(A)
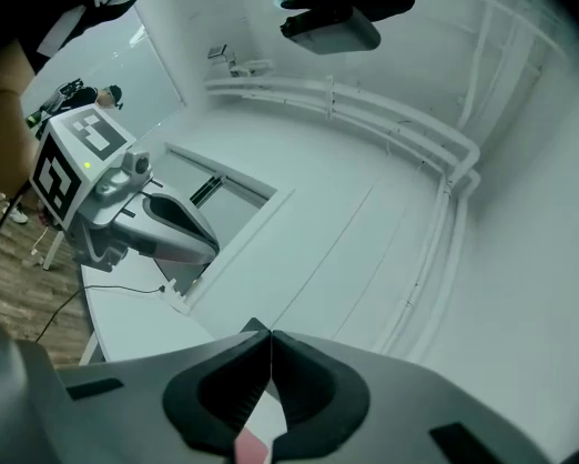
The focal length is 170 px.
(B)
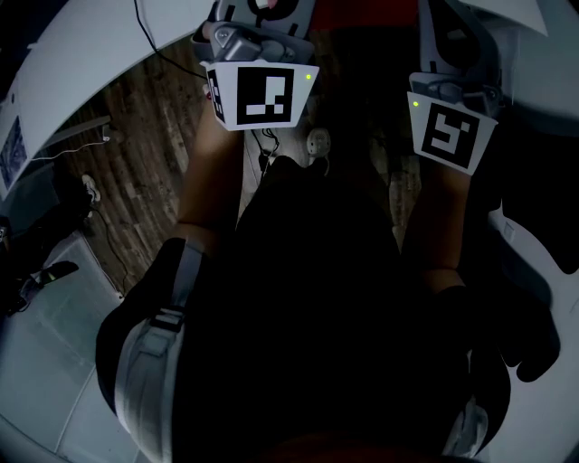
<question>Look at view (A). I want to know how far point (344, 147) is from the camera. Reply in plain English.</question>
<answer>It's roughly 1.5 m from the lens.</answer>
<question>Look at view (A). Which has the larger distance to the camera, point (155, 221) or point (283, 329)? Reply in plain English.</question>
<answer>My answer is point (283, 329).</answer>
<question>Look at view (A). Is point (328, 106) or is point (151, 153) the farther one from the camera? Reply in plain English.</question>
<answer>It would be point (151, 153).</answer>
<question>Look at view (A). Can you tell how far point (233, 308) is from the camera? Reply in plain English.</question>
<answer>Maybe 0.9 m.</answer>
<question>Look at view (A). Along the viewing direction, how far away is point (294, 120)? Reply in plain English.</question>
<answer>Maybe 1.8 m.</answer>
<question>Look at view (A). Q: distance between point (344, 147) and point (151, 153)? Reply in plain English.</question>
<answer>Roughly 2.6 m.</answer>
